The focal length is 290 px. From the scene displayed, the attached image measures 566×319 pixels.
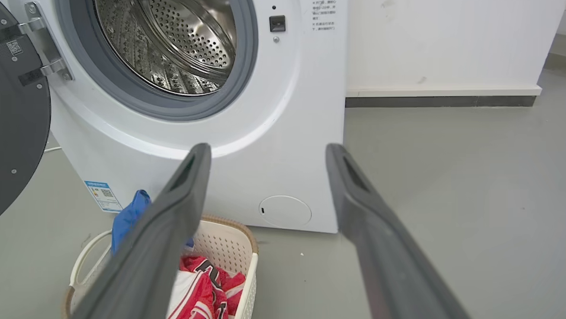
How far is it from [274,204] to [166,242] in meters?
0.569

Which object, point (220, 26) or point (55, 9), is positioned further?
point (220, 26)

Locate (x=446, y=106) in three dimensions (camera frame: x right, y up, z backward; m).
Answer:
(0.597, 0.195, -1.093)

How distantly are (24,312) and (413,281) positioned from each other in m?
0.852

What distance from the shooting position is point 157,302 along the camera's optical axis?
0.226 feet

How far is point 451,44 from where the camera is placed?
0.948 m

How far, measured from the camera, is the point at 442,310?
61mm

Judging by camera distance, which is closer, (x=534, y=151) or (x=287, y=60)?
(x=287, y=60)

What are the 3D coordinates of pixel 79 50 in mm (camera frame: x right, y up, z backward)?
(-366, 194, -480)

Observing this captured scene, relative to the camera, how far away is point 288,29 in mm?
409

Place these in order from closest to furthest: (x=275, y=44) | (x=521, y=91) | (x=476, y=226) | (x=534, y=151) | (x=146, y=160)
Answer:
1. (x=275, y=44)
2. (x=146, y=160)
3. (x=476, y=226)
4. (x=534, y=151)
5. (x=521, y=91)

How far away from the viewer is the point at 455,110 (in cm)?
107.2

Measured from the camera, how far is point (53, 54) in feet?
1.574

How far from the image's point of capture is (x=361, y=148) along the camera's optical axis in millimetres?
958

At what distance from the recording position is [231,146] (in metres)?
0.557

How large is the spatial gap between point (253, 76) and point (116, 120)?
31.3 centimetres

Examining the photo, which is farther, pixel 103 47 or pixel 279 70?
pixel 103 47

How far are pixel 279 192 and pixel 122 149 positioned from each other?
1.130ft

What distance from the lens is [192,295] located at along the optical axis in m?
0.507

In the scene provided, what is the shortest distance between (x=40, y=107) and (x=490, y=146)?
114.3cm

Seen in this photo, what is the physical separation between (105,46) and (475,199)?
922 millimetres

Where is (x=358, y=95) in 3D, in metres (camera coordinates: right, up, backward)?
(0.273, 0.236, -1.078)

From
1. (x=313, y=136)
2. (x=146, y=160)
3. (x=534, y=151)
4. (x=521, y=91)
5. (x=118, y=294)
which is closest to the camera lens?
(x=118, y=294)
